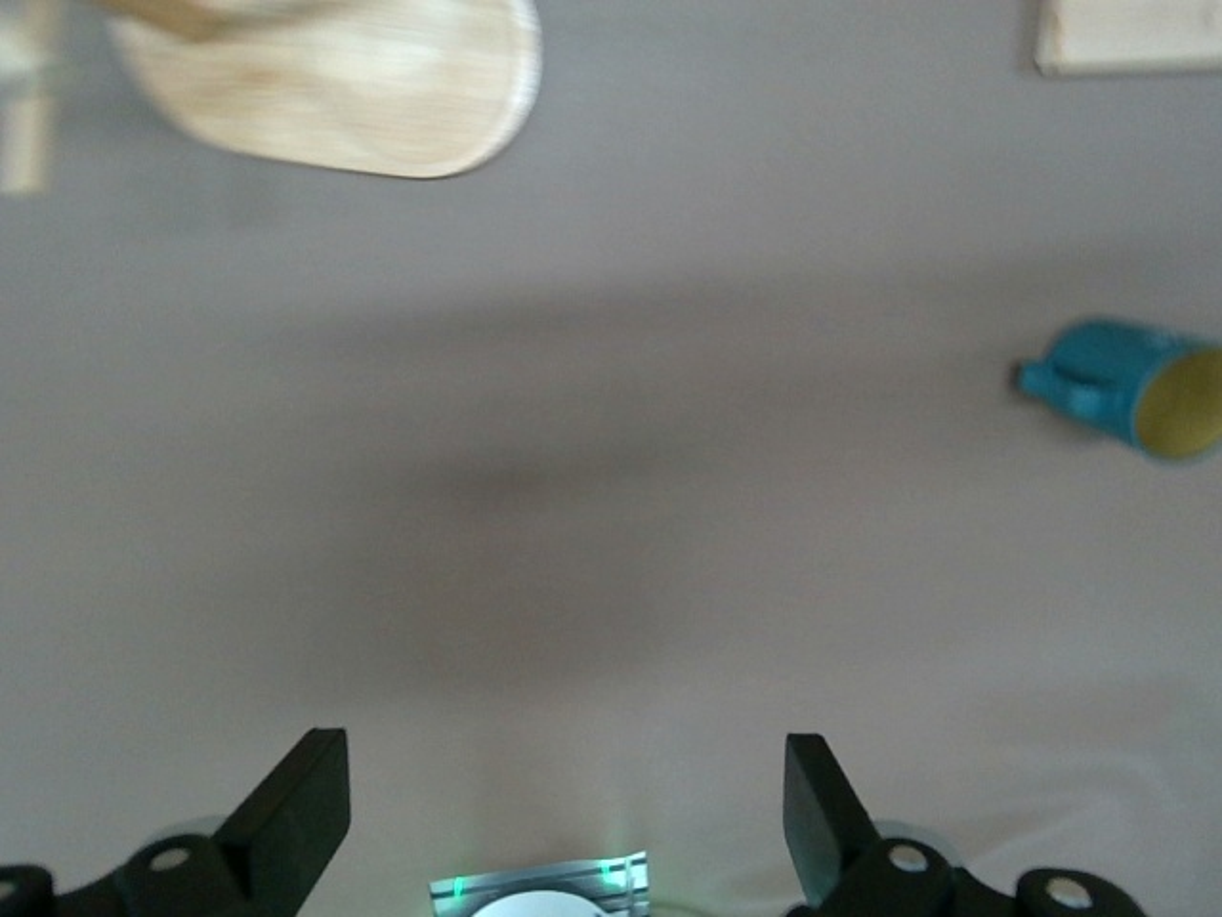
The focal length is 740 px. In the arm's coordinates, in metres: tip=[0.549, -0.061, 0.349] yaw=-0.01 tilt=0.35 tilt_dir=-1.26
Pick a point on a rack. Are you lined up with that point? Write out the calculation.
Rack: pixel (344, 85)
Spot straight below the gripper: (536, 344)
Error right in the image: about -0.099 m
Error up in the image: about 0.156 m
Image right, in the arm's axes = (cos(yaw), sin(yaw)) = (cos(-0.01), sin(-0.01)) = (1.000, -0.010)
Image up, in the arm's axes = (-sin(yaw), cos(yaw)) = (0.010, 1.000)
Move = error right * image right + error up * image up = -0.099 * (1.000, -0.010) + 0.156 * (0.010, 1.000) = (-0.097, 0.157) m
Target = tip + move = (0.549, -0.061) + (-0.097, 0.157) = (0.452, 0.096) m
Length of the move = sqrt((-0.097)^2 + 0.157^2) = 0.185 m
Lined up (within 0.02 m)? 0.185 >= 0.02, so no
